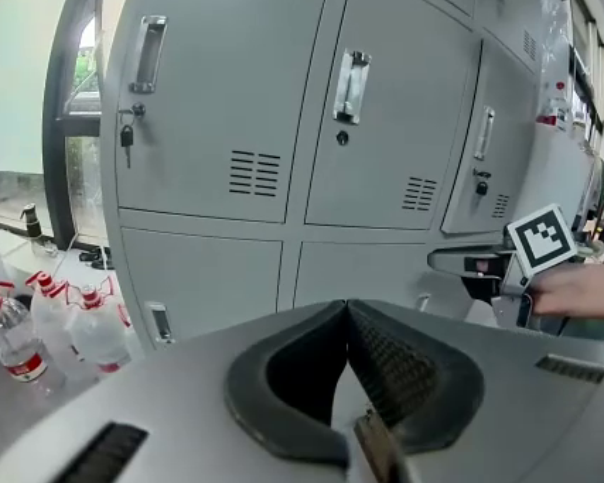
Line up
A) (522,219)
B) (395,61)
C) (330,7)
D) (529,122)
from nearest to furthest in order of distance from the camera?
(522,219)
(330,7)
(395,61)
(529,122)

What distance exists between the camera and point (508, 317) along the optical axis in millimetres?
194

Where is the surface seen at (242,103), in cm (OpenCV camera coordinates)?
(-8.5, -17.7, 24.5)

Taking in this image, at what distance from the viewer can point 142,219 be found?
29.6 cm

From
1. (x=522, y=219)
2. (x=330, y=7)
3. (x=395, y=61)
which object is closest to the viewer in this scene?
(x=522, y=219)

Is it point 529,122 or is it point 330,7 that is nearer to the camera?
point 330,7

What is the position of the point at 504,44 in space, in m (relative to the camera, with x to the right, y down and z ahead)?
(0.429, -0.415, 0.207)

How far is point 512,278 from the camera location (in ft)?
0.579

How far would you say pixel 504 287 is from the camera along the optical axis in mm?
186

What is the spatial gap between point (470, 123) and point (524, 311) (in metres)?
0.349

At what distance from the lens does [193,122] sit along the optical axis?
9.70 inches

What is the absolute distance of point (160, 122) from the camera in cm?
23.9

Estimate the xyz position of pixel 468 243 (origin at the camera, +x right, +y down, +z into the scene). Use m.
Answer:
(0.411, 0.021, 0.439)

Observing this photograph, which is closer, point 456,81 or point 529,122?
point 456,81

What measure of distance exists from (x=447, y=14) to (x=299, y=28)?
0.931 feet

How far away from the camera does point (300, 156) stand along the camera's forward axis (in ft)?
0.951

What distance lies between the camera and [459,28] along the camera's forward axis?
0.200 meters

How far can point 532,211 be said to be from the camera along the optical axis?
392 millimetres

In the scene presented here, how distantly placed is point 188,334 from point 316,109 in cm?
46.8

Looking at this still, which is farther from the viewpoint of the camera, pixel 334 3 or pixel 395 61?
pixel 395 61

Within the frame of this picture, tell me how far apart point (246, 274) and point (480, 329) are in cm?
34.3

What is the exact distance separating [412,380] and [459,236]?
0.485 metres

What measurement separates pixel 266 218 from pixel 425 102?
0.327 metres
